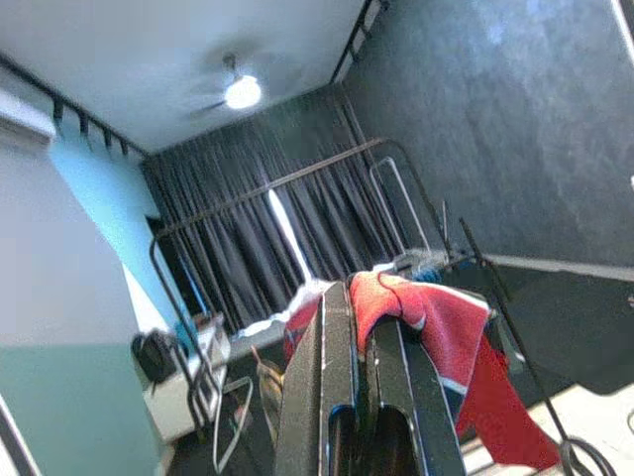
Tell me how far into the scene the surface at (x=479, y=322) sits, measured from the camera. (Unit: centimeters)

About 8.2 cm.

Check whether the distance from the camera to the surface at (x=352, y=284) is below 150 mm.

Yes.

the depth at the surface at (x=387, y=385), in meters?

Roughly 0.078 m.

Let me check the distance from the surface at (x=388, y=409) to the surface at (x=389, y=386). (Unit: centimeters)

They're about 0.4 cm apart.

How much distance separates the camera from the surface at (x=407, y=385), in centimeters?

Roughly 8.2 cm.

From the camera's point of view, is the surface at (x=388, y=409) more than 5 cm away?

Yes.

